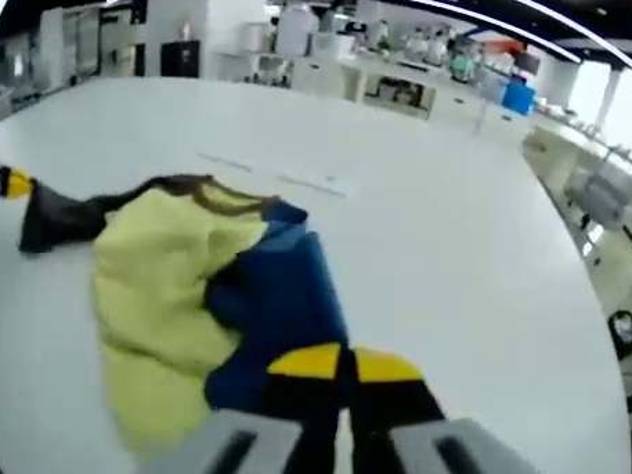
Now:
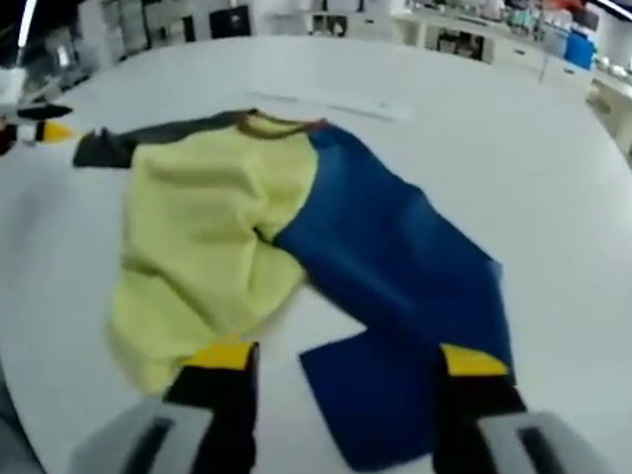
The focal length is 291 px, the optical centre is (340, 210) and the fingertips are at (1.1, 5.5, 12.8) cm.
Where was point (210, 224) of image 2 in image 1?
[176, 299]
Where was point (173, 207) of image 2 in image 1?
[142, 286]
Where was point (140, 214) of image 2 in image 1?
[110, 291]
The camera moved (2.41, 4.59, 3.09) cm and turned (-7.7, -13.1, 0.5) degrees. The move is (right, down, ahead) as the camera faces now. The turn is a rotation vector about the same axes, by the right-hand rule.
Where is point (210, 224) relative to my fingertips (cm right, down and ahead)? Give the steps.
Match in image 1: (176, 299)
Lens distortion: too large to triangulate
Depth by eye ~ 21.7 cm
Right of the camera ~ -10.4 cm
Down from the camera ~ 1.1 cm
Offset = (right, down, depth) - fingertips = (-10.4, 1.1, 21.7) - (1.1, 5.5, 12.8) = (-11.5, -4.4, 8.9) cm
Would the fingertips close on that exact spot? no
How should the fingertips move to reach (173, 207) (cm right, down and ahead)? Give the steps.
Match in image 1: (142, 286)
Lens distortion: too large to triangulate
Depth by eye ~ 25.5 cm
Right of the camera ~ -16.5 cm
Down from the camera ~ -0.3 cm
Offset = (right, down, depth) - fingertips = (-16.5, -0.3, 25.5) - (1.1, 5.5, 12.8) = (-17.6, -5.8, 12.7) cm
Would the fingertips close on that exact spot? no
